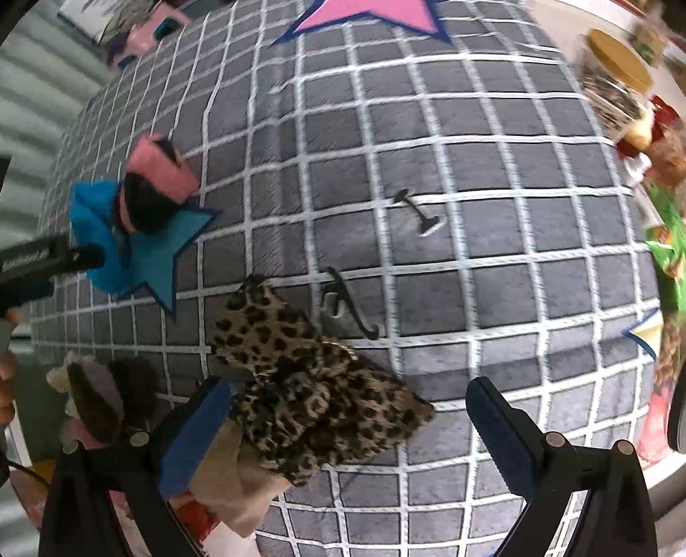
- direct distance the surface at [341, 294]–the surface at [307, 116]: 4.9 in.
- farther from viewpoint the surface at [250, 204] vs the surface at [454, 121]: The surface at [250, 204].
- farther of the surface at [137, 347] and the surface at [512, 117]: The surface at [137, 347].
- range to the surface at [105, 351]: 9.0 in.
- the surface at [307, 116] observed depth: 6.8 in.
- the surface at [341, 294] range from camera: 6.6 in.
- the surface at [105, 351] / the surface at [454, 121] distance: 15.3 in.
